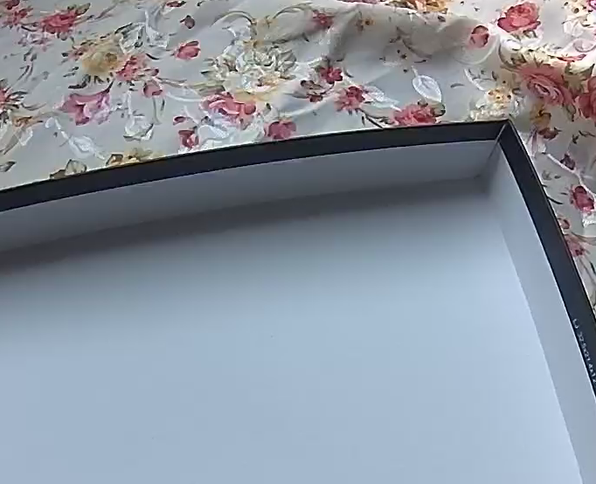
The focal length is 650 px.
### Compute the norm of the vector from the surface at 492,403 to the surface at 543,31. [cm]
Approx. 21.3 centimeters

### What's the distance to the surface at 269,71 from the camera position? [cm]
Approx. 34.1 centimeters

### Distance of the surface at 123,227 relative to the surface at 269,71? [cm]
Approx. 12.0 centimeters

